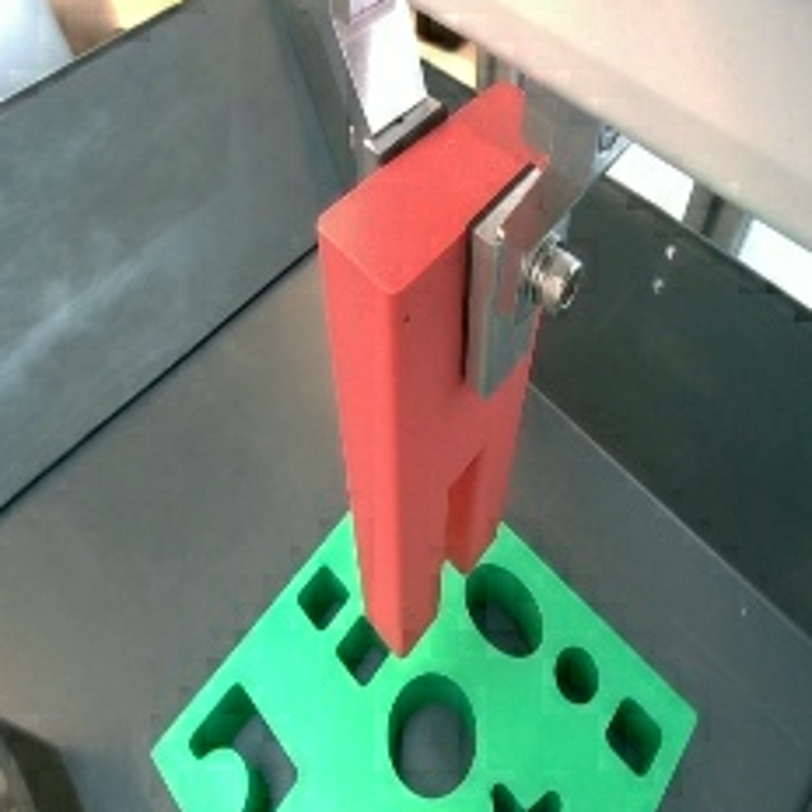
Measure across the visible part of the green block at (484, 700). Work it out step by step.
Real size: about 29.6 cm
Opposite edges: (194, 700), (684, 700)
Size in pixels = 684 - 194 = 490 px
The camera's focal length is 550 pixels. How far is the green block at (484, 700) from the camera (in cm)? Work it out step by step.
Distance from the camera = focal length * real size / size in pixels = 550 * 29.6 / 490 = 33.2 cm
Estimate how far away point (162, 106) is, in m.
0.49
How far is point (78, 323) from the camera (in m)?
0.47
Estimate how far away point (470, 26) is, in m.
0.09
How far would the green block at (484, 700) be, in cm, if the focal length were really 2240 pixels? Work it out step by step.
Distance from the camera = focal length * real size / size in pixels = 2240 * 29.6 / 490 = 135.3 cm
